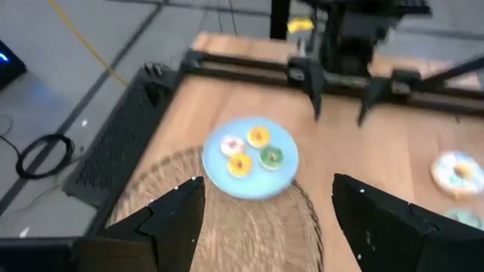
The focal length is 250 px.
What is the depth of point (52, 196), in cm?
137.0
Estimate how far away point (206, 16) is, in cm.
217.5
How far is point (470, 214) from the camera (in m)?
0.389
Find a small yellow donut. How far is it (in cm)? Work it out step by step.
Location: (239, 165)
Opposite edges: (228, 165), (252, 165)
Size in the image = 252 - 228 = 24 px
True size: about 4.5 cm
Distance = focal length * true size / size in the image = 250 * 4.5 / 24 = 46.9 cm
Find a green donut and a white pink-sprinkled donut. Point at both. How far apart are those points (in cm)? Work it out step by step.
Green donut: at (271, 153), depth: about 46.9 cm
White pink-sprinkled donut: at (232, 146), depth: about 48.2 cm
Difference across the image: about 7.6 cm
Depth difference = 48.2 - 46.9 = 1.3 cm
Distance = sqrt(difference across the image^2 + depth difference^2) = sqrt(7.6^2 + 1.3^2) = 7.7 cm
